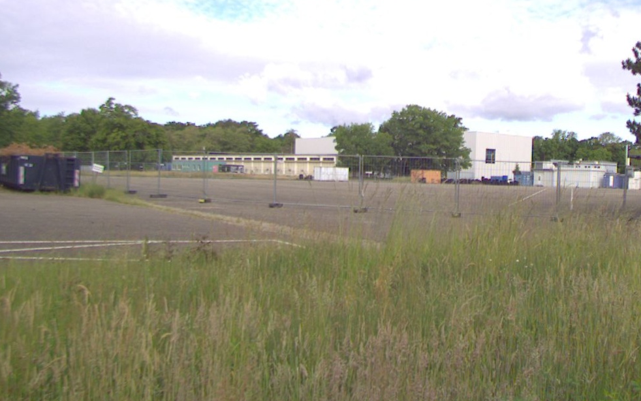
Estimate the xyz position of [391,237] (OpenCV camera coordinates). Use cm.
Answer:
(68, 33, 594)

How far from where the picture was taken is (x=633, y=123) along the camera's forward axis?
25262mm

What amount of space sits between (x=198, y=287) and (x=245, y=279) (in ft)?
1.79

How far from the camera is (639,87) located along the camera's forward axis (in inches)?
997

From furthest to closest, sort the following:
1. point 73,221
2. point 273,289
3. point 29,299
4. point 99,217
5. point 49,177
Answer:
1. point 49,177
2. point 99,217
3. point 73,221
4. point 273,289
5. point 29,299

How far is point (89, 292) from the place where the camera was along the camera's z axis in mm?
5039

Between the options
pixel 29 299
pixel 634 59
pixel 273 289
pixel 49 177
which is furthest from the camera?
pixel 49 177

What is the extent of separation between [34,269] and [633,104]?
27.4m

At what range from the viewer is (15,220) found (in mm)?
14589

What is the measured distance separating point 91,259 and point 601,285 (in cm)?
506

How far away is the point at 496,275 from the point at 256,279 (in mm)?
2046

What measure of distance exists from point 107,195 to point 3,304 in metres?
23.1

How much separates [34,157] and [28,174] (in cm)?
72

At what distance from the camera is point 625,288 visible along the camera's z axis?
5.46 metres

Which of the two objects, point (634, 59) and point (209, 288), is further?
point (634, 59)

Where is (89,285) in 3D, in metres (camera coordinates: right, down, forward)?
(-1.89, 0.68, 5.70)

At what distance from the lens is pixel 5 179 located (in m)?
31.3

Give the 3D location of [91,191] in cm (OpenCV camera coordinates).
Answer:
(-934, -37, 2851)

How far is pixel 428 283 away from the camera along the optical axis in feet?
19.5

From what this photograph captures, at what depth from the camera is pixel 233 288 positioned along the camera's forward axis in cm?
557

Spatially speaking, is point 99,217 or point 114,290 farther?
point 99,217

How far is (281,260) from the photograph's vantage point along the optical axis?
6.66 m

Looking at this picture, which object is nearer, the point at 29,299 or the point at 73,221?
the point at 29,299
